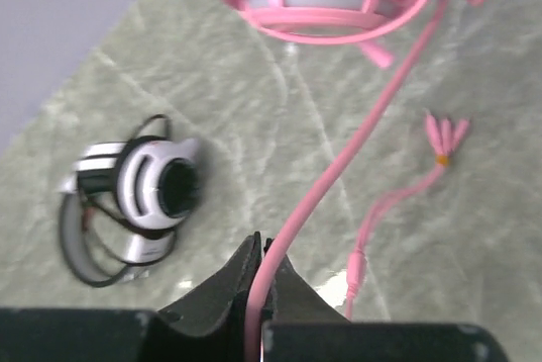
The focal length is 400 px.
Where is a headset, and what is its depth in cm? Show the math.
Position in the image: (150, 175)
Opposite edges: (73, 168), (176, 231)
Size in the image = sqrt((176 - 73)^2 + (231 - 168)^2) = 121 px
Real size: about 13.3 cm
Distance from the camera = focal length * real size / size in the image = 400 * 13.3 / 121 = 44.0 cm
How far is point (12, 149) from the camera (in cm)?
63.6
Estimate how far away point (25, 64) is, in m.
0.572
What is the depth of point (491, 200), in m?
0.357
